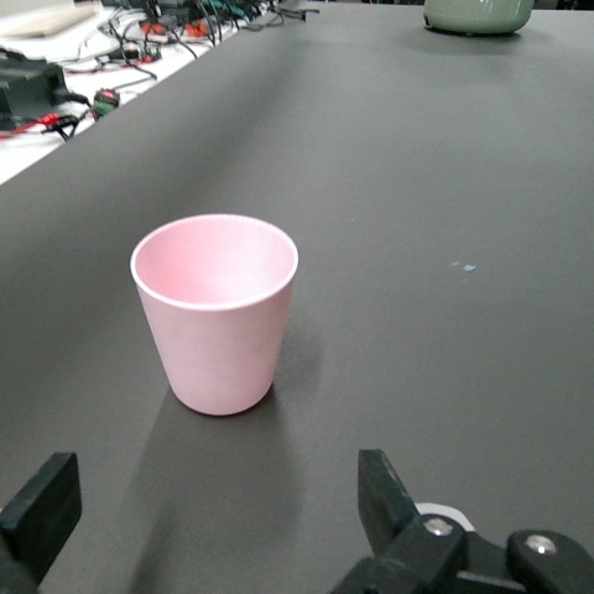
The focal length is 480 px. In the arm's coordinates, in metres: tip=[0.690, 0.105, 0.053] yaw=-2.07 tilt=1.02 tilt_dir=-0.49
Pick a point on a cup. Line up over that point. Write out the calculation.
Cup: pixel (213, 311)
Spot straight below the gripper: (229, 551)
Gap right in the image ≈ -0.004 m
Gap up in the image ≈ 0.057 m
Image right, in the arm's axes = (cos(yaw), sin(yaw)) = (cos(-2.07), sin(-2.07)) = (-0.479, -0.878)
Image up, in the arm's axes = (-sin(yaw), cos(yaw)) = (0.878, -0.479)
Move = gap right · image right + gap up · image up = -0.004 · (-0.479, -0.878) + 0.057 · (0.878, -0.479) = (0.052, -0.024) m
Goal = tip + move = (0.690, 0.105) + (0.052, -0.024) = (0.742, 0.081) m
Length of the move = √(0.052² + (-0.024)²) = 0.057 m
Lined up before the move (within 0.02 m)? 0.057 ≥ 0.02, so no
